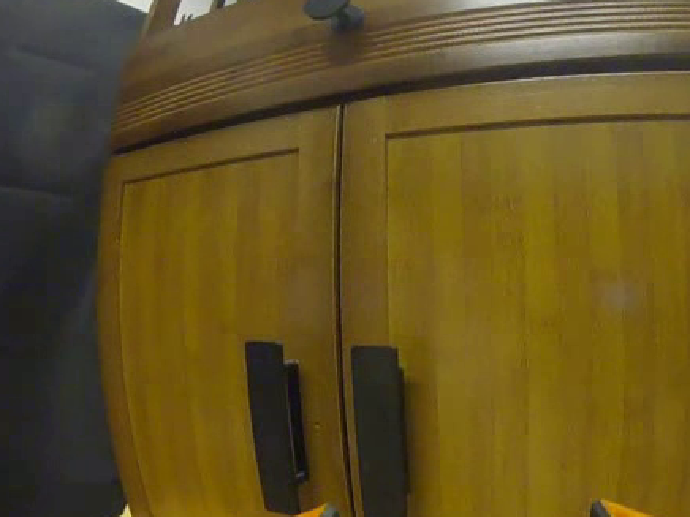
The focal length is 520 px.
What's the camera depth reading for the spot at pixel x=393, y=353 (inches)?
about 12.1 inches
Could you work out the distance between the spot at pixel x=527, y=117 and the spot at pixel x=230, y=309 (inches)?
about 10.6 inches
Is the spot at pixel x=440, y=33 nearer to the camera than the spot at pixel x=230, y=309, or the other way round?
the spot at pixel x=440, y=33
